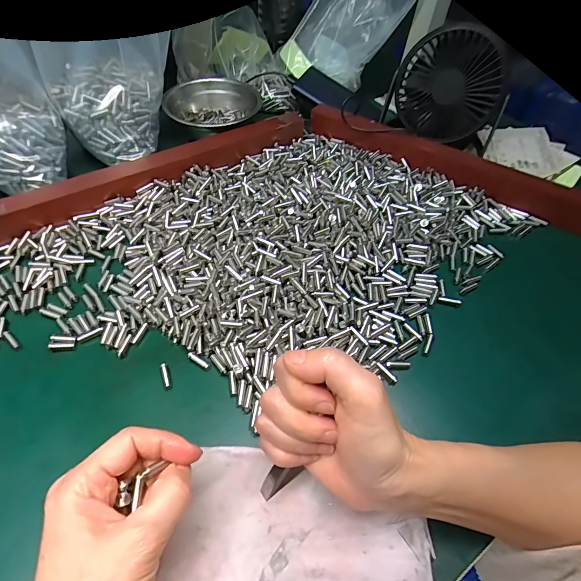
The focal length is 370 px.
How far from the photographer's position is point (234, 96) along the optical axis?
50.7 cm

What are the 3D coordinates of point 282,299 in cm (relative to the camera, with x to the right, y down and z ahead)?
(-0.8, 0.8, 33.4)

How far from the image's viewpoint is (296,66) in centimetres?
53.4

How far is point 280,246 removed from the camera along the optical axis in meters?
0.365

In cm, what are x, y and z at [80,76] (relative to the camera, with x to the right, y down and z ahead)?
(-23.3, -23.8, 41.0)

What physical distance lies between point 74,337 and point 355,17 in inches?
21.53

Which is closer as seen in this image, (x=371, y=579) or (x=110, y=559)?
(x=110, y=559)

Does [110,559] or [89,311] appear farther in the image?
[89,311]

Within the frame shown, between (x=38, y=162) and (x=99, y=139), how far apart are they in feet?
0.224

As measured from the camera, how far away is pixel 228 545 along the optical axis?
22.6 cm

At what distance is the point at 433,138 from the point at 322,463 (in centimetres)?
42.9

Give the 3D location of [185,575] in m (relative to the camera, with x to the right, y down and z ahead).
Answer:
(-0.062, 0.168, 0.217)

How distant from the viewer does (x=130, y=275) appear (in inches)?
13.92

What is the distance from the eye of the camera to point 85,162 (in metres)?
0.471

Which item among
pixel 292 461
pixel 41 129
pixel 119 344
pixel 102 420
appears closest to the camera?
pixel 292 461

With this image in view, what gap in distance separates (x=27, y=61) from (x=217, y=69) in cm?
24.0

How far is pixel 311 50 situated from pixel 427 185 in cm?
28.7

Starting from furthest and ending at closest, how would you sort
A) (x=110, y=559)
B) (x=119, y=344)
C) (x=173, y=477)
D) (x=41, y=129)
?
(x=41, y=129), (x=119, y=344), (x=173, y=477), (x=110, y=559)

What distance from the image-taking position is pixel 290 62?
53.3 centimetres

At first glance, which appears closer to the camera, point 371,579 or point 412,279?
point 371,579

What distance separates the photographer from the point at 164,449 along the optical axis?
202 mm

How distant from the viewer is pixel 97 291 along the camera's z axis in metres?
0.343

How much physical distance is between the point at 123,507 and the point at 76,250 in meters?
0.266
